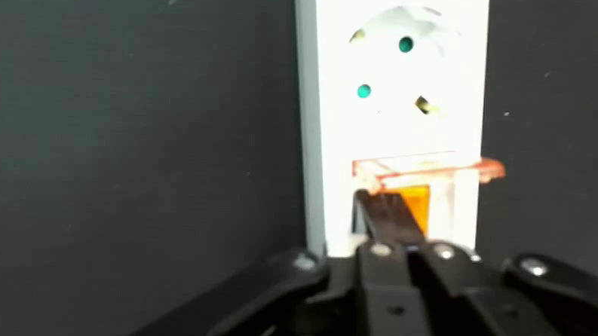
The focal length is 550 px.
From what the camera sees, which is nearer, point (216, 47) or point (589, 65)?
point (216, 47)

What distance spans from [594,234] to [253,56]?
159 mm

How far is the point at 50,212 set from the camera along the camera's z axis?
191 mm

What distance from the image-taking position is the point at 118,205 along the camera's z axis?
0.194m

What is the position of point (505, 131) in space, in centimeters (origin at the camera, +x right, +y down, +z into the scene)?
(7.7, -1.4, 21.1)

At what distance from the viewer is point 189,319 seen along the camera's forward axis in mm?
100

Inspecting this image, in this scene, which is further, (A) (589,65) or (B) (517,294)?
(A) (589,65)

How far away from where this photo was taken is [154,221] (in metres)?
0.198

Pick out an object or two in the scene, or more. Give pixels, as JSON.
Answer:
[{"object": "orange switch", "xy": [417, 202]}]

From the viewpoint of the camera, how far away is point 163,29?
17.9 centimetres

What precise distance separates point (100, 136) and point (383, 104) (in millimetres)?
95

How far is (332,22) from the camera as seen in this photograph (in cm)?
15.4

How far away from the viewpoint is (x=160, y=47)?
180 millimetres

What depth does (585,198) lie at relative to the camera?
0.742 ft

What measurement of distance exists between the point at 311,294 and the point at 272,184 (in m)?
0.087

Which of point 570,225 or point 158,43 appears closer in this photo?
point 158,43

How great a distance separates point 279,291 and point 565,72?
0.153m

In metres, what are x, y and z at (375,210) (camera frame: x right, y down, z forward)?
(0.021, 0.012, 0.153)
